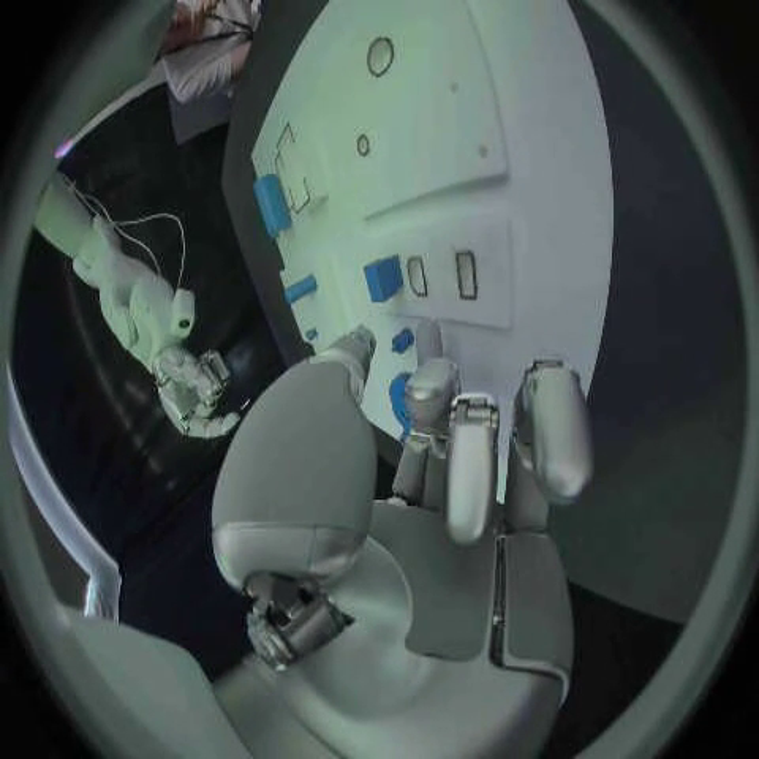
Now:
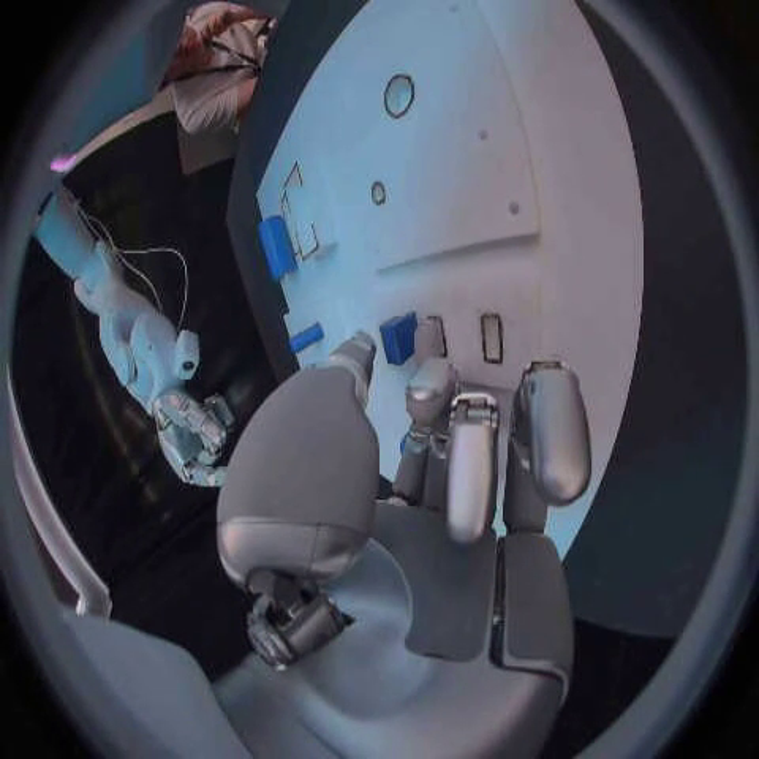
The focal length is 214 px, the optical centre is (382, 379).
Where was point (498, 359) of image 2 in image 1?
[473, 295]
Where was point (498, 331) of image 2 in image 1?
[472, 267]
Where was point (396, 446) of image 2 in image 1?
[383, 394]
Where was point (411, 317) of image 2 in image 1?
[394, 259]
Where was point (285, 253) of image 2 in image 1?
[280, 210]
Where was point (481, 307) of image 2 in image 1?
[456, 245]
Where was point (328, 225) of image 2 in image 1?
[318, 179]
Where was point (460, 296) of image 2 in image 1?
[437, 236]
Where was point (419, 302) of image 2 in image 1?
[402, 245]
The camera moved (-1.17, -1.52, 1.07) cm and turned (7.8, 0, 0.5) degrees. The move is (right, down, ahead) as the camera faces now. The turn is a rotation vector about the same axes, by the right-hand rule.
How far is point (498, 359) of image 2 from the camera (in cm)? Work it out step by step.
In image 1: (473, 295)
Lens distortion: too large to triangulate
Depth: about 10.9 cm
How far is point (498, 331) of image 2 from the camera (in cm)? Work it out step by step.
In image 1: (472, 267)
Lens distortion: too large to triangulate
Depth: about 10.3 cm
